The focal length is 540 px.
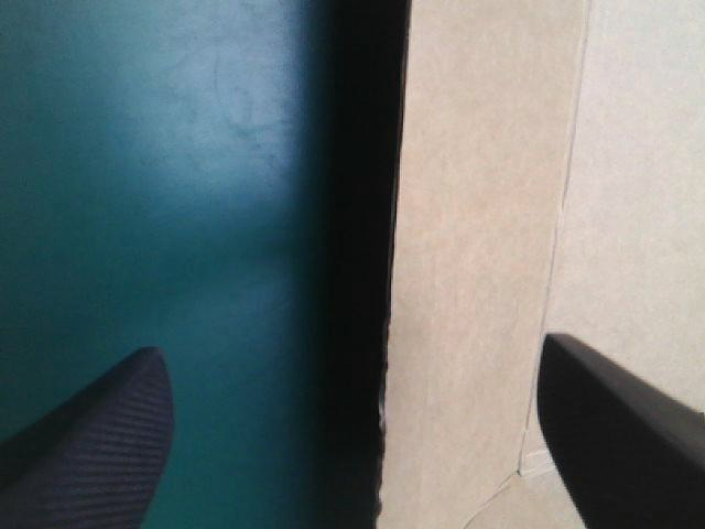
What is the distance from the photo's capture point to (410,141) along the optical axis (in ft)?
0.442

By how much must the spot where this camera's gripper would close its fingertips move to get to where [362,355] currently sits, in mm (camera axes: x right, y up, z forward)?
(3, -9, 68)

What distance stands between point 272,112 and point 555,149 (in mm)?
105

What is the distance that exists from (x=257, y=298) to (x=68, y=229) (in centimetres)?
5.5

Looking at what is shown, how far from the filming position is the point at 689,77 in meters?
0.218

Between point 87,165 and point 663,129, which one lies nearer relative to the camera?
point 87,165

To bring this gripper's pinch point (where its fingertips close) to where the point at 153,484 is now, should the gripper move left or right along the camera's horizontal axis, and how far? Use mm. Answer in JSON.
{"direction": "left", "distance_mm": 40}

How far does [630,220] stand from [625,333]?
0.051 meters

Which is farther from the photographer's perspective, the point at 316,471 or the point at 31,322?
the point at 316,471

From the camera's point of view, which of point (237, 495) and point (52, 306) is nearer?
point (52, 306)

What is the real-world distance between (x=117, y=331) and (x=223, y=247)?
0.037 m

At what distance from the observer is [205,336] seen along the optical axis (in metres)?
0.163

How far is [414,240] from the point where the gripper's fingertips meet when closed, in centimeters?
4.2

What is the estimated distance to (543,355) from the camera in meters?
0.116

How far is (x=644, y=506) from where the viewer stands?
8.1 centimetres

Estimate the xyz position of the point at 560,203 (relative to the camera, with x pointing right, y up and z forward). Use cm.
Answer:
(8.0, 1.3, 20.8)

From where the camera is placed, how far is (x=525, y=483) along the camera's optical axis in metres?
0.236

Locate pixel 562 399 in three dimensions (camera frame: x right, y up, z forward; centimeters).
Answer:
(4.2, -3.2, 10.7)

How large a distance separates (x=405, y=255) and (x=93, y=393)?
0.259ft

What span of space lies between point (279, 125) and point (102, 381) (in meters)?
0.086

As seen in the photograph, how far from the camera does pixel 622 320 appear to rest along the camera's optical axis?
23.8cm

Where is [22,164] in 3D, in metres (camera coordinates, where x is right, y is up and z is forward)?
(-0.079, 0.018, 0.134)

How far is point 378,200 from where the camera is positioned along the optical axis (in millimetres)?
176

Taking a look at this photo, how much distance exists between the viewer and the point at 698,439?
0.076 m

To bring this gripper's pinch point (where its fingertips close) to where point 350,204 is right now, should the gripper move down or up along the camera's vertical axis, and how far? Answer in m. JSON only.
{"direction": "up", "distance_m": 0.042}
